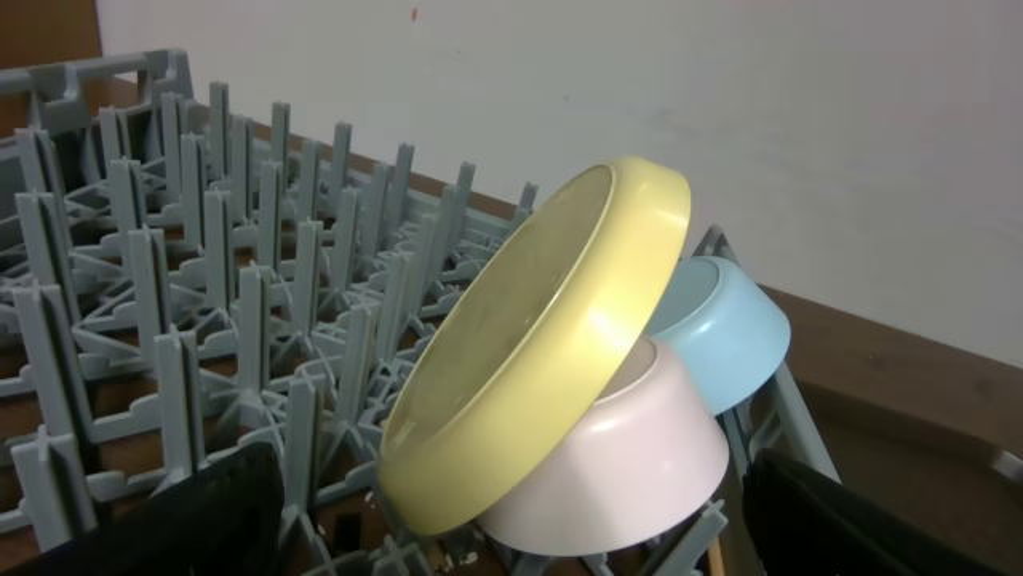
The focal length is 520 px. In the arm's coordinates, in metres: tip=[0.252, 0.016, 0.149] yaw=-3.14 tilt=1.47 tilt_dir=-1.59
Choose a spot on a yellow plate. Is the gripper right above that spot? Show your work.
Yellow plate: pixel (541, 328)
Where the gripper would land: below the image
Error right in the image ~ 0.010 m
Error up in the image ~ 0.057 m
Image right, in the arm's axes = (cos(yaw), sin(yaw)) = (cos(-3.14), sin(-3.14)) = (-1.000, -0.002)
Image up, in the arm's axes = (-sin(yaw), cos(yaw)) = (0.002, -1.000)
Move = error right * image right + error up * image up = 0.010 * (-1.000, -0.002) + 0.057 * (0.002, -1.000) = (-0.010, -0.057) m
Goal = tip + move = (0.252, 0.016) + (-0.010, -0.057) = (0.242, -0.041) m
Distance to move = sqrt((-0.010)**2 + (-0.057)**2) = 0.058 m
Lined up (within 0.02 m)? 0.058 >= 0.02, so no
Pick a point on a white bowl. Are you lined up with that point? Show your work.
White bowl: pixel (630, 474)
Where the gripper would land: below the image
Error right in the image ~ 0.062 m
Error up in the image ~ 0.061 m
Image right, in the arm's axes = (cos(yaw), sin(yaw)) = (cos(-3.14), sin(-3.14)) = (-1.000, -0.002)
Image up, in the arm's axes = (-sin(yaw), cos(yaw)) = (0.002, -1.000)
Move = error right * image right + error up * image up = 0.062 * (-1.000, -0.002) + 0.061 * (0.002, -1.000) = (-0.062, -0.061) m
Goal = tip + move = (0.252, 0.016) + (-0.062, -0.061) = (0.190, -0.045) m
Distance to move = sqrt((-0.062)**2 + (-0.061)**2) = 0.087 m
Lined up (within 0.02 m)? 0.087 >= 0.02, so no
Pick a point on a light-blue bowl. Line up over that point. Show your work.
Light-blue bowl: pixel (720, 320)
Where the gripper would land: below the image
Error right in the image ~ 0.124 m
Error up in the image ~ 0.158 m
Image right, in the arm's axes = (cos(yaw), sin(yaw)) = (cos(-3.14), sin(-3.14)) = (-1.000, -0.002)
Image up, in the arm's axes = (-sin(yaw), cos(yaw)) = (0.002, -1.000)
Move = error right * image right + error up * image up = 0.124 * (-1.000, -0.002) + 0.158 * (0.002, -1.000) = (-0.124, -0.158) m
Goal = tip + move = (0.252, 0.016) + (-0.124, -0.158) = (0.128, -0.142) m
Distance to move = sqrt((-0.124)**2 + (-0.158)**2) = 0.201 m
Already lined up (within 0.02 m)? 0.201 >= 0.02, so no
